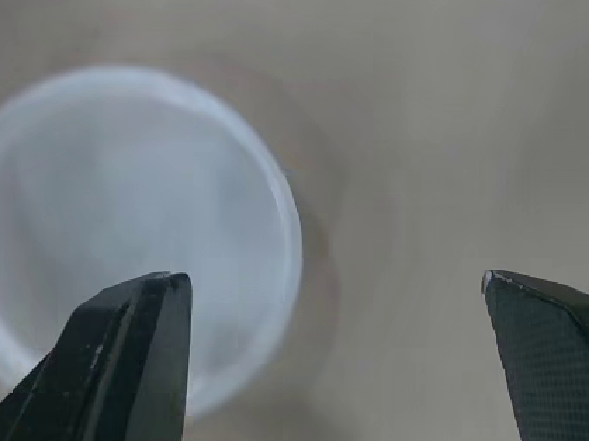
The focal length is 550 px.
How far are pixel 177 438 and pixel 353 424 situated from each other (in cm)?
4.9

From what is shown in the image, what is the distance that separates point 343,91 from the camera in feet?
0.387

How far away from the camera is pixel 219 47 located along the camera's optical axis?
11.6cm

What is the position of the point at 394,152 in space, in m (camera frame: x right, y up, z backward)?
(0.021, 0.014, -0.118)

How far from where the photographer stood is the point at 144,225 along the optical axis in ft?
0.373

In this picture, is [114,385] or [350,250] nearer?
[114,385]

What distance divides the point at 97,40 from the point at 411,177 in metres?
0.071

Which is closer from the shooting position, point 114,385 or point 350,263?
point 114,385

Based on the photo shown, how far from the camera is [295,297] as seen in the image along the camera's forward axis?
0.113 meters

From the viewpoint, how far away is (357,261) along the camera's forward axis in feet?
0.376

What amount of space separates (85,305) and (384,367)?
0.206ft

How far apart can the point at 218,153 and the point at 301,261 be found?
0.093ft

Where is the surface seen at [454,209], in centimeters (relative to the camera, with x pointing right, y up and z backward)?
(3.4, 0.2, -11.5)

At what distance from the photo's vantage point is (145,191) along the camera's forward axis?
0.371ft

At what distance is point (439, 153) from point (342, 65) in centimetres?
2.8

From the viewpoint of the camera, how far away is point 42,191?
111 mm

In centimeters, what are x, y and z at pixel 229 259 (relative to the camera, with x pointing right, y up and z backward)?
(-1.3, -0.8, -11.4)

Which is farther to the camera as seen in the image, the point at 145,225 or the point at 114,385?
the point at 145,225

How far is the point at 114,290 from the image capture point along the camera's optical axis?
0.253ft

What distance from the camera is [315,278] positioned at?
0.114 m
